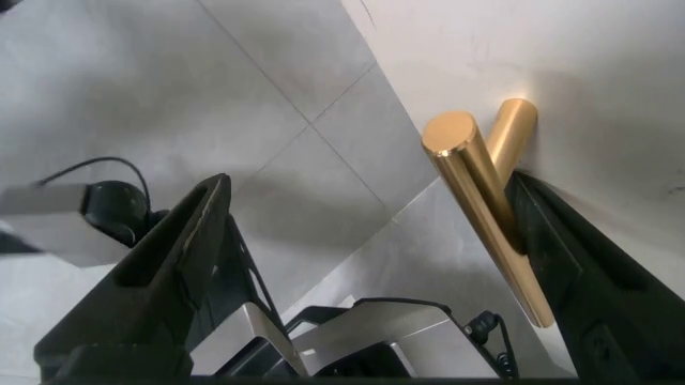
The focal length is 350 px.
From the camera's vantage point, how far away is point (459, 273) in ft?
2.58

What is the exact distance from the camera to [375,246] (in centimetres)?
97.1

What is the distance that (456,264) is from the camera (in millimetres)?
801

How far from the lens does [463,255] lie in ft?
2.63

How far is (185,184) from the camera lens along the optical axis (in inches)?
26.55

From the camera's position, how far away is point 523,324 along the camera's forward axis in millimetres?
681

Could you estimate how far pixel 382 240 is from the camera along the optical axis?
96.3 centimetres

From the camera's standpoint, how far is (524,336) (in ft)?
2.17

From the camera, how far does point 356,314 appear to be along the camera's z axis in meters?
0.77
